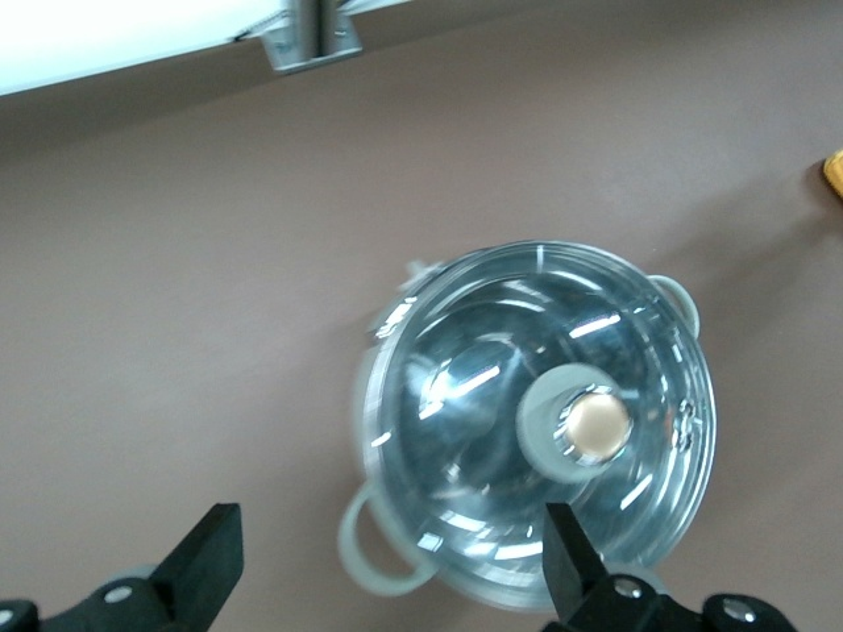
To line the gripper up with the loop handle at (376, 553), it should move 3 cm left and 16 cm down.
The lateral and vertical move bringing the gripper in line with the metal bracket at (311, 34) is 9 cm left and 29 cm up.
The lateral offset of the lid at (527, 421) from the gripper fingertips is 7 cm right.
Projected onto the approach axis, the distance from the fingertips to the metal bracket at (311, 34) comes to 31 cm.
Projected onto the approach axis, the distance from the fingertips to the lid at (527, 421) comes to 14 cm.
